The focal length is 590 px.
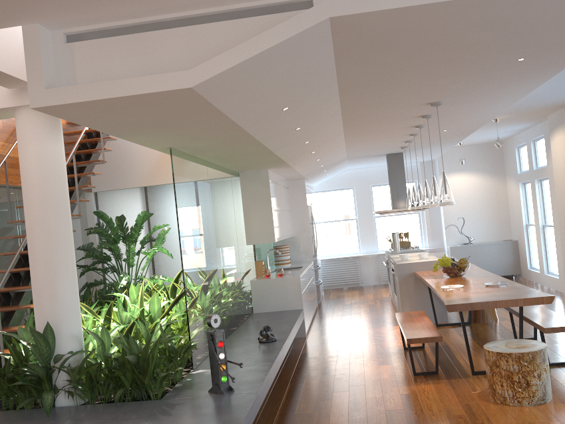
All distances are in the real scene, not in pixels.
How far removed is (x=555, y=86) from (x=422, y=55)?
326 centimetres

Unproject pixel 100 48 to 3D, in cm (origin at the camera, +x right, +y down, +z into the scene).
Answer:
(-99, -89, 323)

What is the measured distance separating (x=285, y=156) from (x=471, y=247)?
6220mm

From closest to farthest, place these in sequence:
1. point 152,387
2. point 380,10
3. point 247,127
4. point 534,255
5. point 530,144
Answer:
point 380,10 < point 152,387 < point 247,127 < point 530,144 < point 534,255

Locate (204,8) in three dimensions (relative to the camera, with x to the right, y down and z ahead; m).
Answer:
(-0.41, -1.08, 3.16)

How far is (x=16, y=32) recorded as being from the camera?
4.13 meters

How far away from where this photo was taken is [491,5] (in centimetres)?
301

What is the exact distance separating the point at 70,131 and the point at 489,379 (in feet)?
21.0

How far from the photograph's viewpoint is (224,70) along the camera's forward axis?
9.90 feet

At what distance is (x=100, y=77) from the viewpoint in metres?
3.23

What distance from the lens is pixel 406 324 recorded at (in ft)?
19.4

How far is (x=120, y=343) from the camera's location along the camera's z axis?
14.2ft

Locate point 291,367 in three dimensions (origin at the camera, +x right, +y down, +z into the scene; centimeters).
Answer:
(10, 165, 622)

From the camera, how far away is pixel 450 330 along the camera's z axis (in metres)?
7.25

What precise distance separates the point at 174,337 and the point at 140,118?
1996 millimetres

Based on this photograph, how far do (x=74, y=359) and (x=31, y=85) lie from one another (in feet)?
7.09

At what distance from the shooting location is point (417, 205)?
7.75 m

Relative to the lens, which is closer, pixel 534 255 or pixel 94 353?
pixel 94 353

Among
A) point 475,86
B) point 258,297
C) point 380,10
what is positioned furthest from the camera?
point 258,297

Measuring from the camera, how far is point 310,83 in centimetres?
405

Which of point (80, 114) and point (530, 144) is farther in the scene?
point (530, 144)

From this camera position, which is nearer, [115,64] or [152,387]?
[115,64]

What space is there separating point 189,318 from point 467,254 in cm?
789
